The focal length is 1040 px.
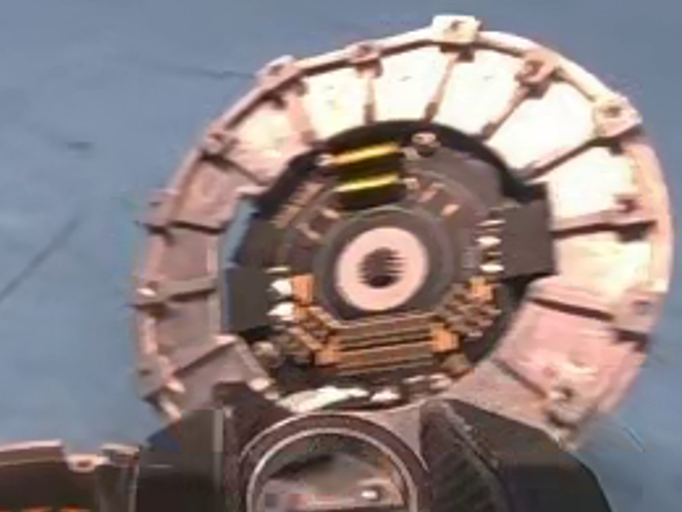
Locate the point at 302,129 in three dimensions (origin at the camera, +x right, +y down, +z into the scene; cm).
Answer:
(-0.8, -2.3, 19.8)

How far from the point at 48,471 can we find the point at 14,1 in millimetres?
320

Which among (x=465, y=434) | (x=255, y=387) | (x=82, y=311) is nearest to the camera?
(x=465, y=434)

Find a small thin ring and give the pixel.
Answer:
(334, 508)

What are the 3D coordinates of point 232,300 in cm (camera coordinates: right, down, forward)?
(-2.0, 0.8, 19.0)

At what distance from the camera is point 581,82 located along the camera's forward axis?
0.184 meters

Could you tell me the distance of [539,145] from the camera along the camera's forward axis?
18.2cm

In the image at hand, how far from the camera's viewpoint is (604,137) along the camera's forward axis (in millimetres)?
178

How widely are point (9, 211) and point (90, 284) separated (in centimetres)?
5.0

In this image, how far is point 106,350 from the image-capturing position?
25.3cm

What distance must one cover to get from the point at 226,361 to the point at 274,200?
0.109 ft

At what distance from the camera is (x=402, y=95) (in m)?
0.195

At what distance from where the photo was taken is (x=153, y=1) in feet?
1.454

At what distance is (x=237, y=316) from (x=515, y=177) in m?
0.054

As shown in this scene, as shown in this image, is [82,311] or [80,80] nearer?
[82,311]

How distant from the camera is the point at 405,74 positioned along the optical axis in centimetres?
19.7

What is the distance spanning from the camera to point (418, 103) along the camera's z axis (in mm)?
193

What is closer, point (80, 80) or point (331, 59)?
point (331, 59)
